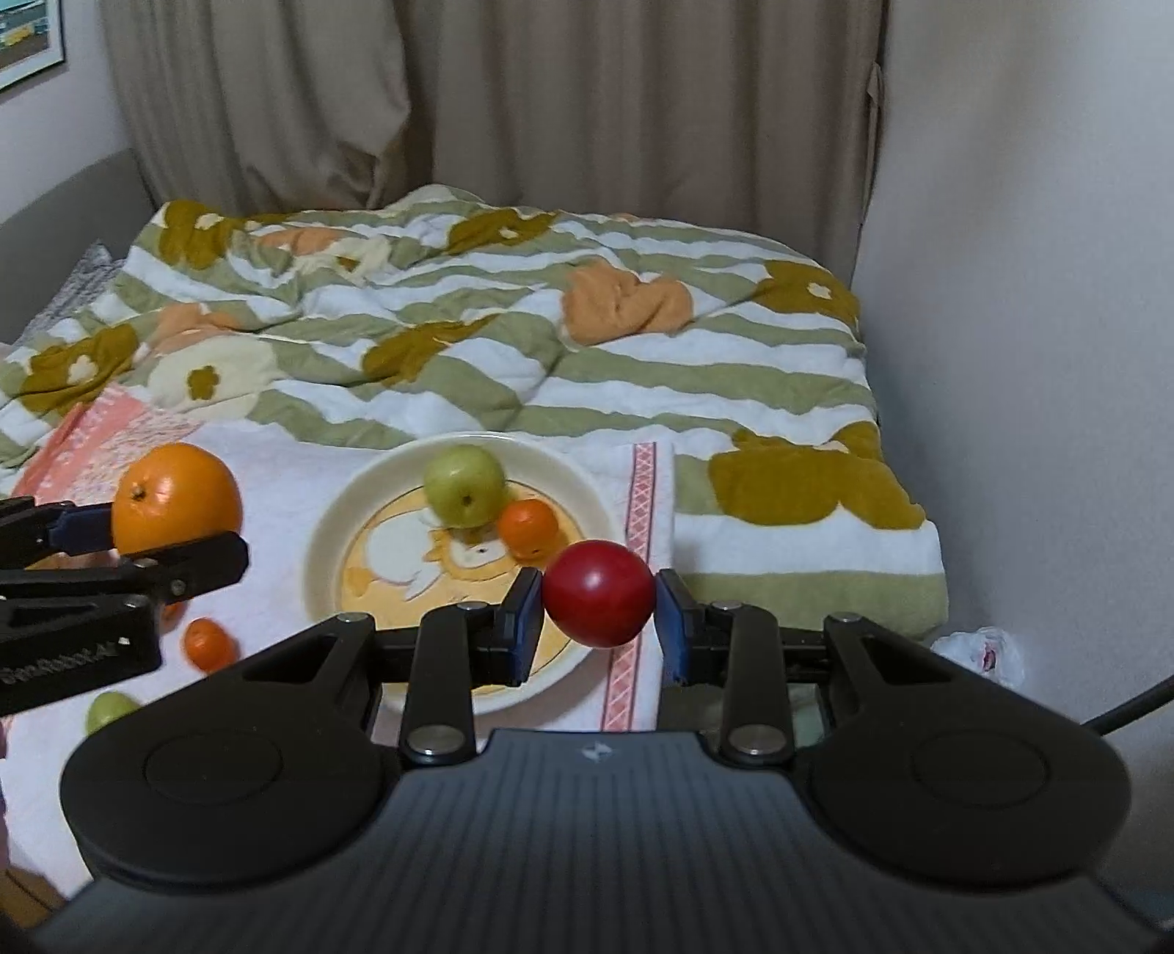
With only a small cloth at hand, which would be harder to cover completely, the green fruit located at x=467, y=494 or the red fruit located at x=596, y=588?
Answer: The green fruit.
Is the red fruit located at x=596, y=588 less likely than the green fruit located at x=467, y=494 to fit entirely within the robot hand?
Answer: No.
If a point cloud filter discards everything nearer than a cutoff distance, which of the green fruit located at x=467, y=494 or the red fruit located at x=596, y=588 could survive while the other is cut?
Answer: The green fruit.
